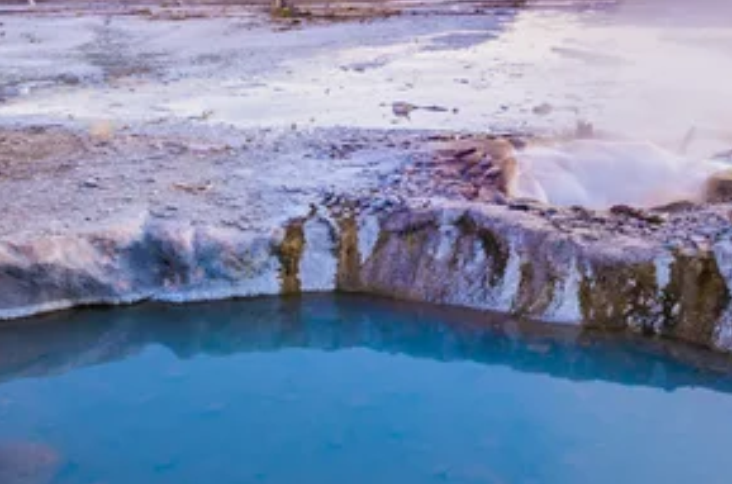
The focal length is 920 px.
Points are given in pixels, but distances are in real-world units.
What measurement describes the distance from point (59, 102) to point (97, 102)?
0.43m

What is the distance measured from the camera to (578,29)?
15515 mm

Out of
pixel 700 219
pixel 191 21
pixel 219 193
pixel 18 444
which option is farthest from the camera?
pixel 191 21

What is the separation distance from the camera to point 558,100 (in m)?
9.51

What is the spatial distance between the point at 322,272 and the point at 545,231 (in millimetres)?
1437

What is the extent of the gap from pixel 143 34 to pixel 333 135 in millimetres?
8978

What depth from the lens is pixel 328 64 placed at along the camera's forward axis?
40.8ft

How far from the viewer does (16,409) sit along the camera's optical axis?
4.93m

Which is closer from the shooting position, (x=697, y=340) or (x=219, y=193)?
(x=697, y=340)

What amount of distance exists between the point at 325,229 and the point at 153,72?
22.6 feet

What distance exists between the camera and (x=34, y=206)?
630cm

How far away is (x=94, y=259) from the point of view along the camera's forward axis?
573 centimetres

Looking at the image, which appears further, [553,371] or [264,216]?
[264,216]

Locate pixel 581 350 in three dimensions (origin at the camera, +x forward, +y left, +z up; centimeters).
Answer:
(517, -122, -61)

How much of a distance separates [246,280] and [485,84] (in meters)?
5.65

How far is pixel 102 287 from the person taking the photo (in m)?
5.76

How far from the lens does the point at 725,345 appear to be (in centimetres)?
501

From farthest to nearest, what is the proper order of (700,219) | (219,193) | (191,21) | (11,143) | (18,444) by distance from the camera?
(191,21) > (11,143) > (219,193) > (700,219) > (18,444)

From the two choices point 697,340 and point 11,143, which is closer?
point 697,340

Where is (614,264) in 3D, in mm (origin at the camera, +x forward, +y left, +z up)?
(5202, -1423, -129)

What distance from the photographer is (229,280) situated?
5829 millimetres

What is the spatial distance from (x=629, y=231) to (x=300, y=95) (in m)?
5.68

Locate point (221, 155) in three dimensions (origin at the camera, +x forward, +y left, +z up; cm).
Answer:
(743, 114, 69)
